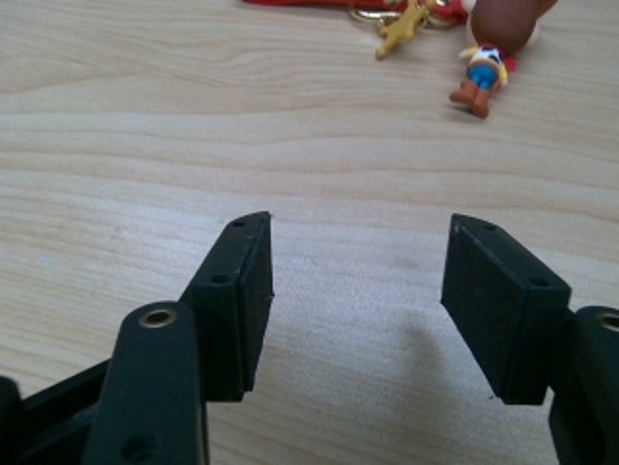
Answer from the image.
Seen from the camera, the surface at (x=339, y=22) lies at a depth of 19.3 cm.
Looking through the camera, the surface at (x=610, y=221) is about 13.6 cm away.
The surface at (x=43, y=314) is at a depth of 12.4 cm.
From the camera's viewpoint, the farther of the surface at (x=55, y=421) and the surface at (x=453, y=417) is the surface at (x=453, y=417).
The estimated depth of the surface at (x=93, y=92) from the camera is 17.2 cm.
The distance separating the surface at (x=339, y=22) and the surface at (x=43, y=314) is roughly 16.7 cm.
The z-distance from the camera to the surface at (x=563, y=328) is 6.9 cm.
